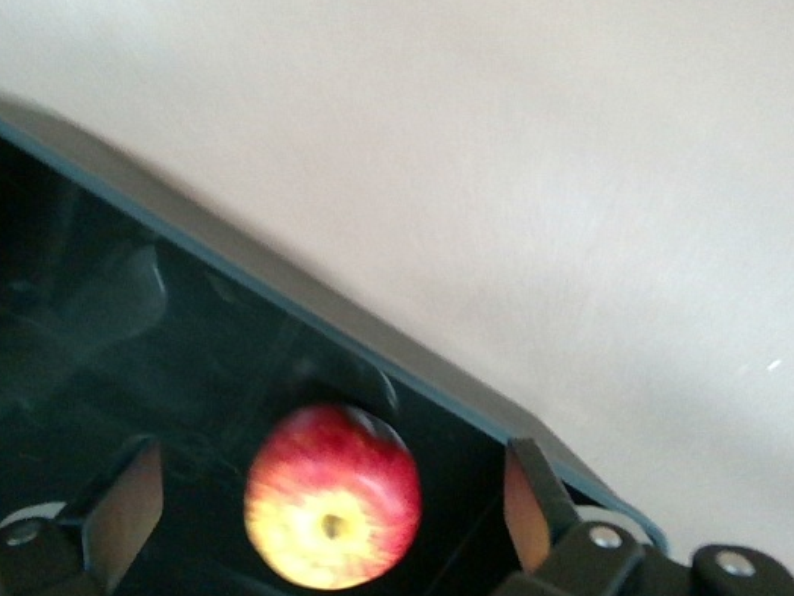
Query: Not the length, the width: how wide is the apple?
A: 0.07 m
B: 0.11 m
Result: A
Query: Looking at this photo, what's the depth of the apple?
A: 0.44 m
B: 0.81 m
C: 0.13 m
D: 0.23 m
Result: D
